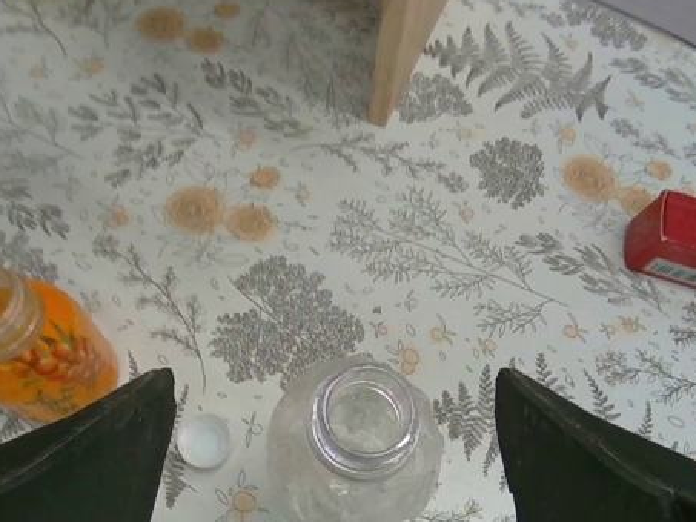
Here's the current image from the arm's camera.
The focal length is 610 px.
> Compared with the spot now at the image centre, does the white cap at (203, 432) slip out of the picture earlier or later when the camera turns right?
Earlier
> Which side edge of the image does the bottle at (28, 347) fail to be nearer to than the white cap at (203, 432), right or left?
Right
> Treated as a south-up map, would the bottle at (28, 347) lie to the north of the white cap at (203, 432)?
No
